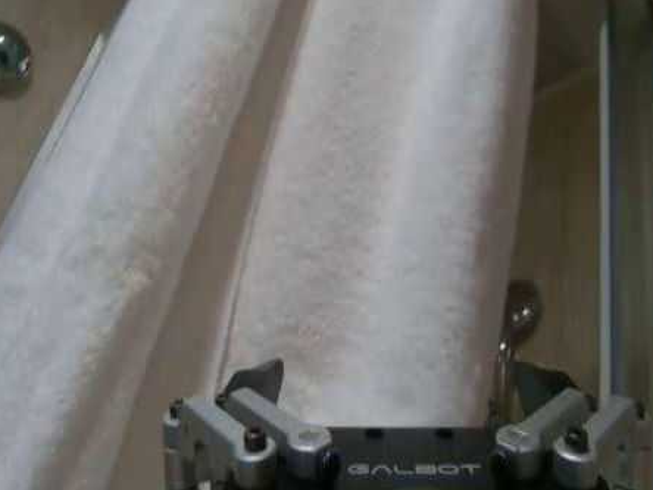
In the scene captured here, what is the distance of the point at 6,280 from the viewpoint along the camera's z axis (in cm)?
33.1

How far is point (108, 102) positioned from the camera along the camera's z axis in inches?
14.77

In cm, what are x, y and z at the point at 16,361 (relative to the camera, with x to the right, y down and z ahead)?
(-14.3, 4.0, 23.9)

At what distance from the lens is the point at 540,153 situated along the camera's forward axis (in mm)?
1085

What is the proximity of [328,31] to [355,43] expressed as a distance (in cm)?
2.1

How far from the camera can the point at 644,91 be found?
19.62 inches

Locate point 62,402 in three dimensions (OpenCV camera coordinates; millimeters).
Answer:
(-115, 52, 226)

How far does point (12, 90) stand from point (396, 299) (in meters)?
0.89

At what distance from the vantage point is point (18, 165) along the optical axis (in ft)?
2.93

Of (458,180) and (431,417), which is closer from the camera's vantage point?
(431,417)

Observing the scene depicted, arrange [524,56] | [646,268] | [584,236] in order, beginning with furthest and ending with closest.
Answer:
[584,236] → [646,268] → [524,56]

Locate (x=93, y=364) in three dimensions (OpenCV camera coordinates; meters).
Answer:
(-0.107, 0.041, 0.235)

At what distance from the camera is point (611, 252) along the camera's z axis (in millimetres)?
424

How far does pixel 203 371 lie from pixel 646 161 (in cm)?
45.8

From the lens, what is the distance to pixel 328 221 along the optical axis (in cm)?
31.2

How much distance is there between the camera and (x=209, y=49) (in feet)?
0.98

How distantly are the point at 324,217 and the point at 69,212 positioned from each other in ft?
0.57

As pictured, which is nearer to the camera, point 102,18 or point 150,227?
point 150,227

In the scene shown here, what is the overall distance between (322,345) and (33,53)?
883 mm

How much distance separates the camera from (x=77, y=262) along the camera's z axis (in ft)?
0.84

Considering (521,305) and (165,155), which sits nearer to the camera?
(165,155)

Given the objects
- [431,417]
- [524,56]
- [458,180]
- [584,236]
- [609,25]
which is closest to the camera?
[431,417]

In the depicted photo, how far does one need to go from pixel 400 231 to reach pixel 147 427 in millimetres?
166
